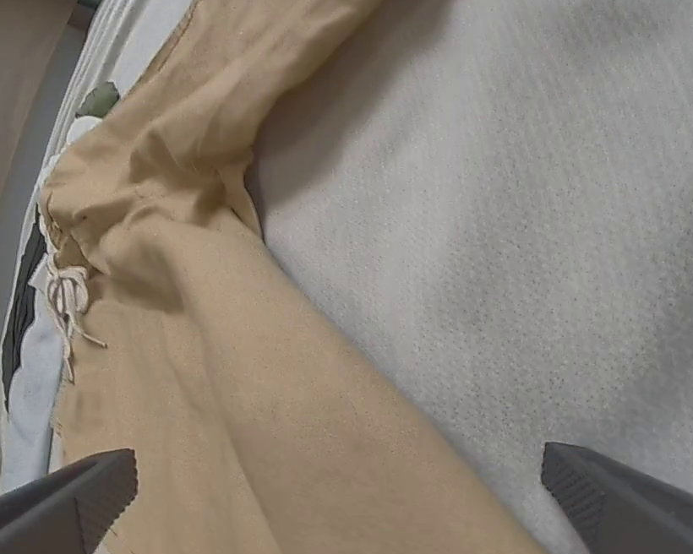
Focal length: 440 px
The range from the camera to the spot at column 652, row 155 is 3.0 inches.
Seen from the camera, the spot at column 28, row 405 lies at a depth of 17.8 inches.
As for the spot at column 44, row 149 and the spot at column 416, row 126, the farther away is the spot at column 44, row 149.
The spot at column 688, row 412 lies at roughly 2.6 inches from the camera.
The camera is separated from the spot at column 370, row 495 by 3.7 inches.
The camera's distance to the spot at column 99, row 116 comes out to 18.8 inches.
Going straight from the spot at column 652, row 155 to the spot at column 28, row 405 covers 24.1 inches.
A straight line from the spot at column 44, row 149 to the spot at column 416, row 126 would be 49.3 inches long.
